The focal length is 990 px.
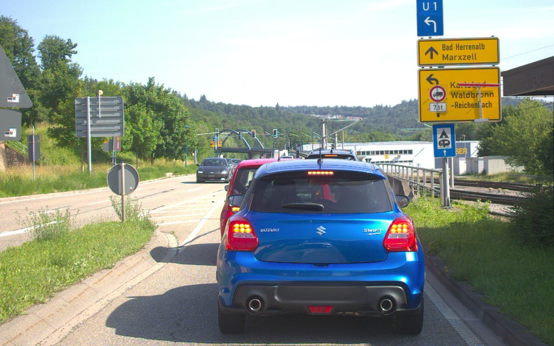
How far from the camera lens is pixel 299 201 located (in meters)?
7.98

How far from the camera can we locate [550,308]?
848 cm

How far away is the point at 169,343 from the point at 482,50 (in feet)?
49.7

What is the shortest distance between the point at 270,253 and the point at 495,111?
1466 centimetres

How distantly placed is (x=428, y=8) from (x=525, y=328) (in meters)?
14.7

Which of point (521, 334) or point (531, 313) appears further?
point (531, 313)

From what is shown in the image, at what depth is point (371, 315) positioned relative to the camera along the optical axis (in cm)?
791

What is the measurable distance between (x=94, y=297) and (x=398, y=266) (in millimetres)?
3711

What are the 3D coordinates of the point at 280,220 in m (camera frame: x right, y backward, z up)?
(0.04, -7.97, -0.41)

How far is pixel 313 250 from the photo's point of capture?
310 inches

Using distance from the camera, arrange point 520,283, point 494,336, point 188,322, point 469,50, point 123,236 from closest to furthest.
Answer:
point 494,336
point 188,322
point 520,283
point 123,236
point 469,50

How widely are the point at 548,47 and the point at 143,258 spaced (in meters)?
11.9

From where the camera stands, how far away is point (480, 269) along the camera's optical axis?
35.6ft

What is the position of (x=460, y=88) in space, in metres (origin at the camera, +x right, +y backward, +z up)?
(4.08, -21.71, 1.76)

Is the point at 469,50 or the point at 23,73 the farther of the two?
the point at 469,50

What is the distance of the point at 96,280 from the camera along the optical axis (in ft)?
36.5

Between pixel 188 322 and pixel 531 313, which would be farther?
pixel 188 322

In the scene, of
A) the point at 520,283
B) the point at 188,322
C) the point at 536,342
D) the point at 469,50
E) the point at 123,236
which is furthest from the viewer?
the point at 469,50

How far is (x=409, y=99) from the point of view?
22.0 meters

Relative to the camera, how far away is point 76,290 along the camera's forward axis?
1031 cm

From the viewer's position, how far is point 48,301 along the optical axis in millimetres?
9283

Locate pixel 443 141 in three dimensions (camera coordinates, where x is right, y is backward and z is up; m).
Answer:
(3.71, -21.83, 0.62)

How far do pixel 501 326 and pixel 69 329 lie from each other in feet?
12.3
